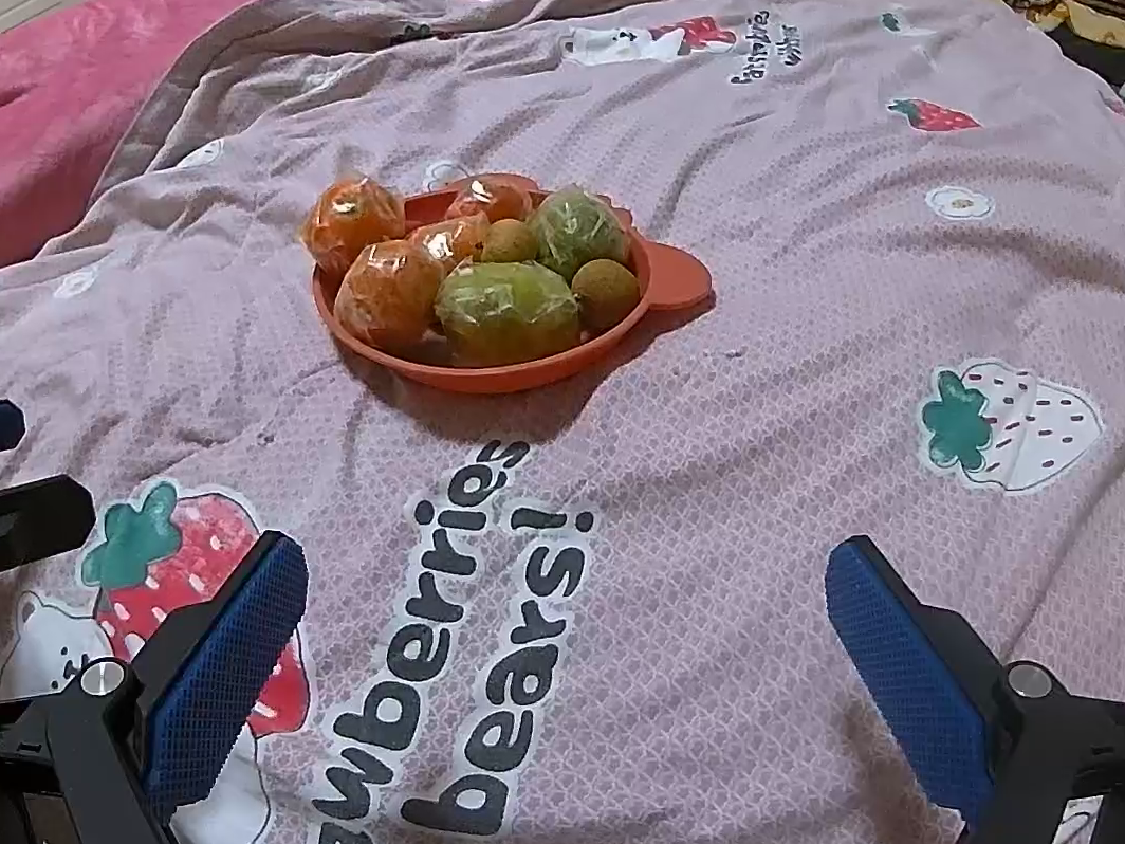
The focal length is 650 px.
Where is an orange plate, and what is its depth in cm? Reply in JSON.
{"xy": [675, 279], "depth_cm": 24.9}
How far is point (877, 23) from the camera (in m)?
0.550
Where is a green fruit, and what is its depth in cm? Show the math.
Position in the image: (504, 312)
Endpoints: (438, 318), (578, 307)
Size in the image = sqrt((578 - 438)**2 + (318 - 307)**2) = 140 px
True size ~ 4.9 cm
Distance from the camera = focal length * true size / size in the image = 650 * 4.9 / 140 = 22.8 cm
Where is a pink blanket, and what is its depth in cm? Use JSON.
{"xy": [45, 92], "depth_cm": 38.4}
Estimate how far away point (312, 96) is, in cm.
46.8
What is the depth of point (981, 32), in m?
0.550
